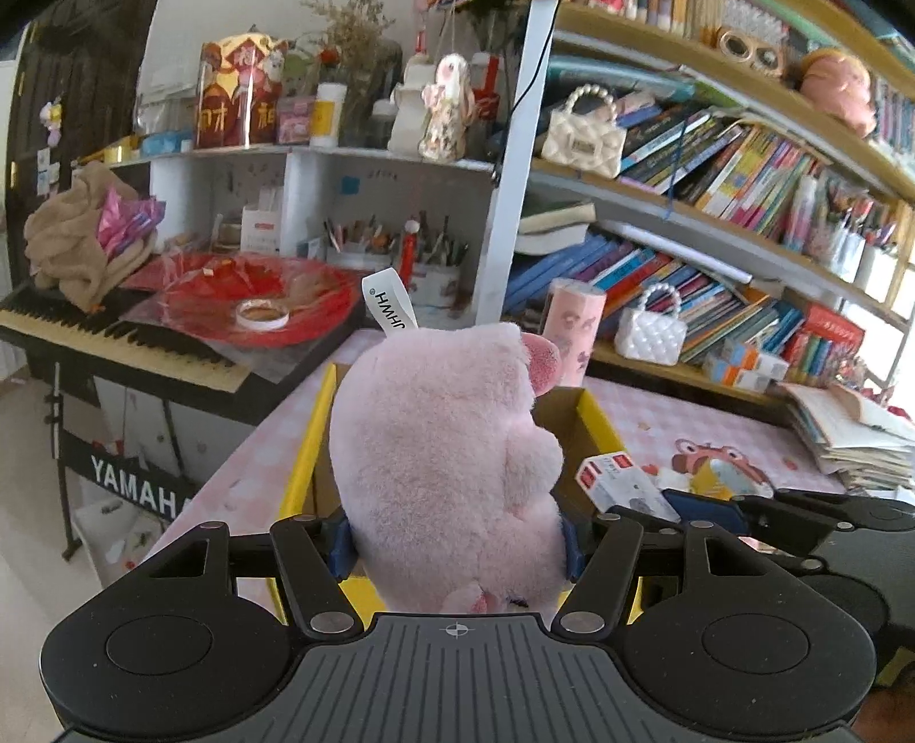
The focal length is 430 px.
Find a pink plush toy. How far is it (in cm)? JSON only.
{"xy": [446, 446], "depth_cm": 10.5}
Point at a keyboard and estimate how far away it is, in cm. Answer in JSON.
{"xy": [115, 338], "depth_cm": 52.7}
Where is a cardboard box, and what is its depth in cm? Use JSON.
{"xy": [601, 423], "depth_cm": 35.0}
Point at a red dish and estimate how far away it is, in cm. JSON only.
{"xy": [258, 298], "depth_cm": 60.5}
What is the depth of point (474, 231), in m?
0.88
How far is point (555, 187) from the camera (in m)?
0.74
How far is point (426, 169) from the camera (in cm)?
86.8
